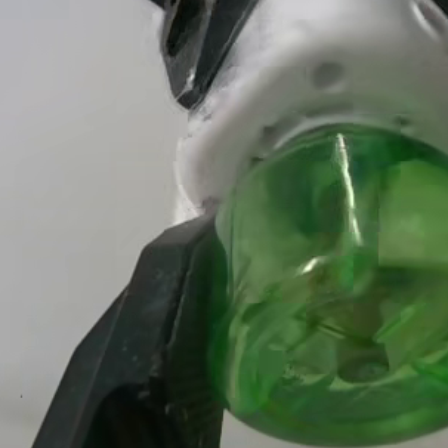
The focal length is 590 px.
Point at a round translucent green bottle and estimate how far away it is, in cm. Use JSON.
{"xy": [373, 317], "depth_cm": 7.8}
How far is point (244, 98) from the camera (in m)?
0.09
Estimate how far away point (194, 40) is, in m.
0.10
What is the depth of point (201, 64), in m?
0.10
